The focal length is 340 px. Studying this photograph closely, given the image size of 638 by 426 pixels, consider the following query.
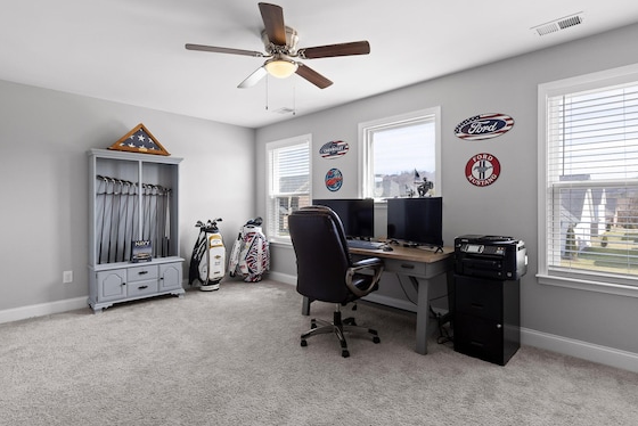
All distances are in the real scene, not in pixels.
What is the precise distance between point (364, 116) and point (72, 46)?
2983 millimetres

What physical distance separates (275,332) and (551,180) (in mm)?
2773

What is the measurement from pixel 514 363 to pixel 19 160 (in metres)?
5.08

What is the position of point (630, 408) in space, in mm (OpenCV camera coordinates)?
(1848, 1157, 2062)

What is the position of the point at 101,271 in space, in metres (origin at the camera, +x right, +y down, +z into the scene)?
(-2.45, 0.66, 3.83)

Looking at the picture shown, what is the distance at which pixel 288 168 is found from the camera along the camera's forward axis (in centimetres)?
533

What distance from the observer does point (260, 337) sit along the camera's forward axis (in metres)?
3.09

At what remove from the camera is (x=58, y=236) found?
3.87 meters

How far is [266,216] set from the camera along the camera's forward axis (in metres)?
5.60

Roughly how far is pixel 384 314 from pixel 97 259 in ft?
11.1

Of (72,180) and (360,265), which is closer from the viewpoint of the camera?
(360,265)

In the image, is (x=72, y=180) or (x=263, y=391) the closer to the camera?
(x=263, y=391)

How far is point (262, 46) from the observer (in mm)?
2830

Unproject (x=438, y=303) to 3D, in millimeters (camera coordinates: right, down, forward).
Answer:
(1233, 936, 3560)

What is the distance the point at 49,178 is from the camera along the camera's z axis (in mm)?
3793

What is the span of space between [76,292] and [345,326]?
3.22 m

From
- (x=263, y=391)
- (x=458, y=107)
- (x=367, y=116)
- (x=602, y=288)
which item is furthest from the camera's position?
(x=367, y=116)

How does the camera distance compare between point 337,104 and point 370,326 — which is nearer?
point 370,326

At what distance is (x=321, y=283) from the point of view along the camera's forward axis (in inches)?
110

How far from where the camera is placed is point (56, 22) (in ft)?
7.89

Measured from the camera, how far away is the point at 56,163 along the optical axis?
12.6 ft

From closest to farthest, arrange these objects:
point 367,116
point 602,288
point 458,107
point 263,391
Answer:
point 263,391 < point 602,288 < point 458,107 < point 367,116

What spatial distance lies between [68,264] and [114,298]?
0.68 m
